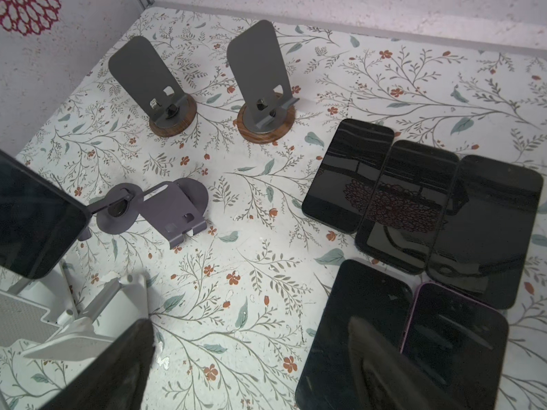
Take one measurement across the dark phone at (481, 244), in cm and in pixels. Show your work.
Real size ≈ 14.5 cm
Opposite edges: (468, 294), (503, 162)
Apparent size = √((503 − 468)² + (294 − 162)²) = 137 px
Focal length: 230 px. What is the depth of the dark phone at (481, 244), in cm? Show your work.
Depth = focal length × real size ÷ apparent size = 230 × 14.5 ÷ 137 = 24.3 cm
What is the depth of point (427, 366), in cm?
21.0
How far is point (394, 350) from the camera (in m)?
0.074
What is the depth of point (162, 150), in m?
0.402
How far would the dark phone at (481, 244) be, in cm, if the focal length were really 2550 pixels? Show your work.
Depth = focal length × real size ÷ apparent size = 2550 × 14.5 ÷ 137 = 269.9 cm
